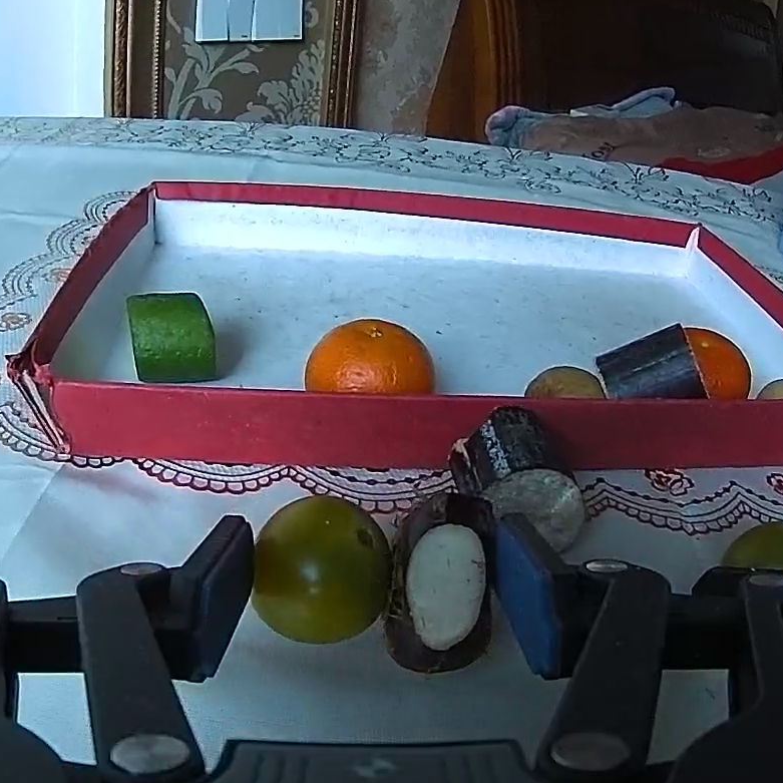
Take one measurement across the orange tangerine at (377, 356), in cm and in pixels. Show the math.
Physical size: about 4.0 cm
Opposite edges: (309, 354), (431, 358)
Size in pixels = sqrt((431 - 309)^2 + (358 - 354)^2) = 122 px
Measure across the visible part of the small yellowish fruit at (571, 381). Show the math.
Physical size: about 2.5 cm
Opposite edges: (529, 381), (600, 382)
Size in pixels = sqrt((600 - 529)^2 + (382 - 381)^2) = 71 px
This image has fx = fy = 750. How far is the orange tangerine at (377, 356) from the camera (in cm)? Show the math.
Distance = focal length * physical size / size in pixels = 750 * 4.0 / 122 = 24.6 cm
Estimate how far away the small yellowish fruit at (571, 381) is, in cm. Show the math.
Distance = focal length * physical size / size in pixels = 750 * 2.5 / 71 = 26.4 cm
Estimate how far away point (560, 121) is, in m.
1.237
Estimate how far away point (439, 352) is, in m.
0.315
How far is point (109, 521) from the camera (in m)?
0.206
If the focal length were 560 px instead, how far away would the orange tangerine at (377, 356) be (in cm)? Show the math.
Distance = focal length * physical size / size in pixels = 560 * 4.0 / 122 = 18.4 cm
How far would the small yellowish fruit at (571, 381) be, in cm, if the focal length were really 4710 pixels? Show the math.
Distance = focal length * physical size / size in pixels = 4710 * 2.5 / 71 = 165.8 cm
